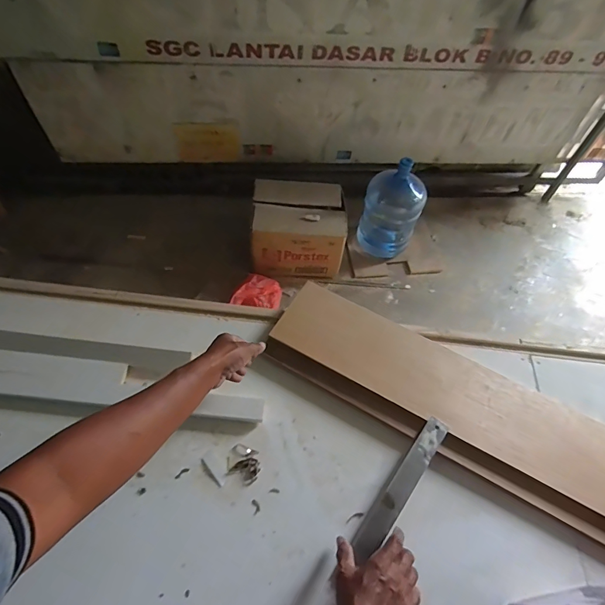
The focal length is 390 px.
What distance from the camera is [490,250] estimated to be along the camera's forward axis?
216.8 centimetres

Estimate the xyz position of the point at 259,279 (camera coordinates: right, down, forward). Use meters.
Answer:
(-0.195, -0.102, 1.757)

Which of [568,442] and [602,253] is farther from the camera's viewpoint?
[602,253]

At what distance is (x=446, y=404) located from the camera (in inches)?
28.72

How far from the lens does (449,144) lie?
2.12m

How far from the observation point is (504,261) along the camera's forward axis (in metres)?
2.13

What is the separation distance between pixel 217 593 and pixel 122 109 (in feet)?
6.70

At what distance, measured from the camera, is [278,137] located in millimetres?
2039

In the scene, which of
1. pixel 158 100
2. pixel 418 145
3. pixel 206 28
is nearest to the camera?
pixel 206 28

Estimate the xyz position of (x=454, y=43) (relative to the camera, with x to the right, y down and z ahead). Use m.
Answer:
(0.674, -1.145, 1.711)

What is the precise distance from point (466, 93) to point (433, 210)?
0.62 metres

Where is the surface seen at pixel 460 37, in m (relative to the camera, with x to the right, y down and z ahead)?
(0.688, -1.158, 1.688)

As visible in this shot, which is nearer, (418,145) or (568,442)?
(568,442)

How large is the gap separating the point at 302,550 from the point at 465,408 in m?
0.38

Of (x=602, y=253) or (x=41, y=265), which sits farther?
(x=602, y=253)

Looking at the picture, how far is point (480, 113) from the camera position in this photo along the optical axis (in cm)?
200.2

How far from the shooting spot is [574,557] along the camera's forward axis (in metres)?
0.62

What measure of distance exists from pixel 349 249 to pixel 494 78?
41.61 inches

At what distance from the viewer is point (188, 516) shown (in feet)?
2.08

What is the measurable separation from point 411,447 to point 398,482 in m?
0.07

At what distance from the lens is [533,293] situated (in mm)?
1995

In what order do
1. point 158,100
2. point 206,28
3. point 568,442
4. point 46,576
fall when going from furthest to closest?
point 158,100 → point 206,28 → point 568,442 → point 46,576

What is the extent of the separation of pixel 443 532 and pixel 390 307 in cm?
130.4
